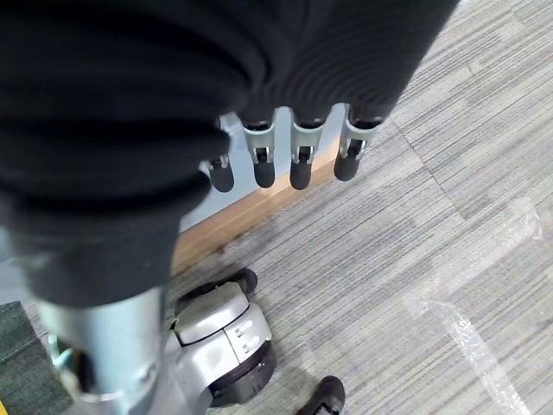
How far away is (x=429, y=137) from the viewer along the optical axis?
0.622 m

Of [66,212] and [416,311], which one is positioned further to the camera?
[416,311]

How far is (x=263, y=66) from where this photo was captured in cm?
6.4

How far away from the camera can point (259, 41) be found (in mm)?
56

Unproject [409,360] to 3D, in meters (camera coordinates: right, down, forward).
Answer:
(0.304, 0.285, 0.567)

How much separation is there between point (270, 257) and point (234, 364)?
31.6 centimetres

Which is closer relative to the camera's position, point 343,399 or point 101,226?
point 101,226

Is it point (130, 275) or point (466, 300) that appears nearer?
point (130, 275)

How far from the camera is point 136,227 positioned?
0.065 metres

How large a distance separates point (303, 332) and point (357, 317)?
11.8cm

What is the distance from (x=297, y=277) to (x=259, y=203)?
0.639ft

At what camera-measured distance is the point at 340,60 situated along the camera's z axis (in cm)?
7.0

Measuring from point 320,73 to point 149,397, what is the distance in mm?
212

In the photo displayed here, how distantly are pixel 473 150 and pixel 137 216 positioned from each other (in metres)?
0.763

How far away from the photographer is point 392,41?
6.6 centimetres

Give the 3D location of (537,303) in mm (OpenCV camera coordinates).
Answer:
(587, 172, 576)

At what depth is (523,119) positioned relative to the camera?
61.9 centimetres

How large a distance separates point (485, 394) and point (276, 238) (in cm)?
53.8

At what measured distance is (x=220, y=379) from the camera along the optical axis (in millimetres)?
304

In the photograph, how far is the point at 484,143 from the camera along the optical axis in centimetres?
61.6

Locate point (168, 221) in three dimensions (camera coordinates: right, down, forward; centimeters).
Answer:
(-2.4, 0.0, 7.0)
